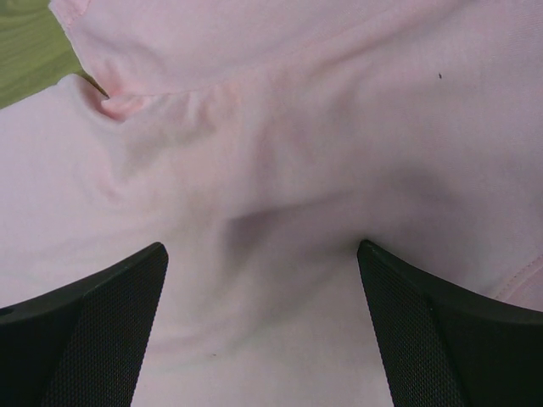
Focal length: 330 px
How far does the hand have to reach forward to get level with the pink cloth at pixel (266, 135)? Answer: 4.7 centimeters
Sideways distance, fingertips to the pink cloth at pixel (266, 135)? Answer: right by 0.3 centimeters
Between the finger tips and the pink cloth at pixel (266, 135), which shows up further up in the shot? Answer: the pink cloth at pixel (266, 135)
